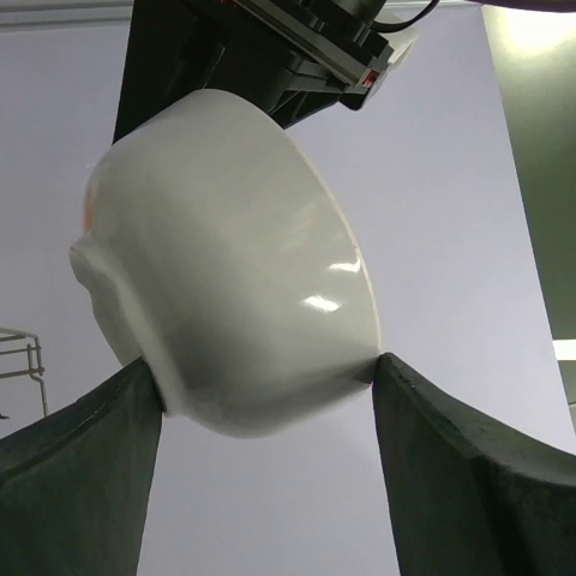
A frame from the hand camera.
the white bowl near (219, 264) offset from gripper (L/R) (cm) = left by 1.0
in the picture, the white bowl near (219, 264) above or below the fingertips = above
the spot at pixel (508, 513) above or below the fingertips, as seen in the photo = below
